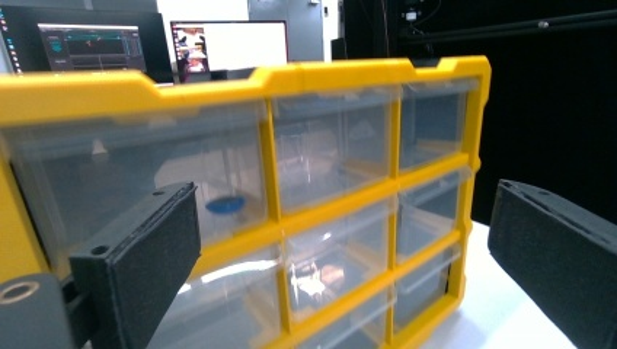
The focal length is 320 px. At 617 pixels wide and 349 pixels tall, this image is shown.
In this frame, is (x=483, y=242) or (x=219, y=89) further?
(x=483, y=242)

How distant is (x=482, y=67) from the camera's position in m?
0.306

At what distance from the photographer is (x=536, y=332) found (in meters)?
0.374

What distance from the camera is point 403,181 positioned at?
0.933ft

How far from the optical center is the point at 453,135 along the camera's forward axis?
327 millimetres

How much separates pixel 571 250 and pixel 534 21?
1296mm

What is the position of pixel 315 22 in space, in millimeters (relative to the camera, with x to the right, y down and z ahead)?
(56, -1468, 3034)

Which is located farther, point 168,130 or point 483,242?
point 483,242

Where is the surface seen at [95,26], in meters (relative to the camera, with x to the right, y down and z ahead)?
(-0.917, -0.635, 1.342)

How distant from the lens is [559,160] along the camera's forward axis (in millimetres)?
1039

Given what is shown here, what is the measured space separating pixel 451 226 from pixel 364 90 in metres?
0.229

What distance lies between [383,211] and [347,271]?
0.199 feet

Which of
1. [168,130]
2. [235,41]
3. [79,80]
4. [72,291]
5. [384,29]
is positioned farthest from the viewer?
[235,41]

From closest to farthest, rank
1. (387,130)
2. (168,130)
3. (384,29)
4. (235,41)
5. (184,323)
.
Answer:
(168,130) < (184,323) < (387,130) < (384,29) < (235,41)

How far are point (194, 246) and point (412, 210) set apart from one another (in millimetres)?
251

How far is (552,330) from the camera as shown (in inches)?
14.78

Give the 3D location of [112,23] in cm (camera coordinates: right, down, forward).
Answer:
(-86.1, -66.2, 137.2)

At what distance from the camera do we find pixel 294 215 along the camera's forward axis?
22.0cm

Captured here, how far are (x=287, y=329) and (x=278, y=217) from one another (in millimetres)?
95

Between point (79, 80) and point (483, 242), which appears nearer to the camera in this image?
point (79, 80)

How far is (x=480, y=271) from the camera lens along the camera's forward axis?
1.597 ft

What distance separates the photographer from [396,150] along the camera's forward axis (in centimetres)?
27.1

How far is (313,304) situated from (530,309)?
330 millimetres
